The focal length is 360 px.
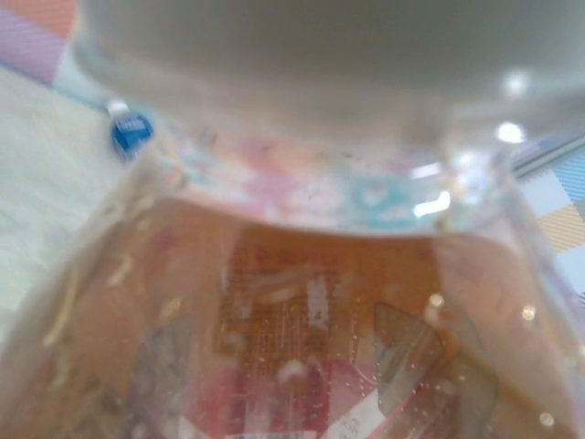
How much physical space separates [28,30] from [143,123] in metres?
0.19

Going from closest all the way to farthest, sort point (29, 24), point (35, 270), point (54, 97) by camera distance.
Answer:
1. point (35, 270)
2. point (29, 24)
3. point (54, 97)

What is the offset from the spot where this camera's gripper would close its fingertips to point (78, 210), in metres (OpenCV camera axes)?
(-0.287, -0.049, 0.396)

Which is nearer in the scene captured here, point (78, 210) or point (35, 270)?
point (35, 270)

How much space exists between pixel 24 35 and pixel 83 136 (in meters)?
0.15

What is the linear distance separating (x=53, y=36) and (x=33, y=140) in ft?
0.49

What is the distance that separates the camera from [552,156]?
772 millimetres

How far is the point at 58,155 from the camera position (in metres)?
0.51

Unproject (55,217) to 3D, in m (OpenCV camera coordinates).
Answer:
(-0.303, -0.005, 0.464)

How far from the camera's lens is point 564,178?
0.77 m

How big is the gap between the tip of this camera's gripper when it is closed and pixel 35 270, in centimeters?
44.6

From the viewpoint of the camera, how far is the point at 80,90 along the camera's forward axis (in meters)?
0.57

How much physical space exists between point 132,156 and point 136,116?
0.205ft

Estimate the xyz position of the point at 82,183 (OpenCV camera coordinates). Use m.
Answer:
(-0.293, -0.053, 0.511)

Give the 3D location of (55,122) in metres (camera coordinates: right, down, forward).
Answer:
(-0.343, -0.146, 0.525)

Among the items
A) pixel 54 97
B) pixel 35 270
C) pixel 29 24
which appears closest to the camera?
pixel 35 270

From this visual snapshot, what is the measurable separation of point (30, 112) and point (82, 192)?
137 millimetres

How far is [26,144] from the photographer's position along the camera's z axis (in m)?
0.48

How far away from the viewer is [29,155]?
0.48m

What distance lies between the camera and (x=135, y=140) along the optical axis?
1.762 feet

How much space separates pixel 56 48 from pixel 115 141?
151mm

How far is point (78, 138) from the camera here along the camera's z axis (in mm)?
538

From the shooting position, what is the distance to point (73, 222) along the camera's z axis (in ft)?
1.57

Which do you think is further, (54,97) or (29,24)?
(54,97)
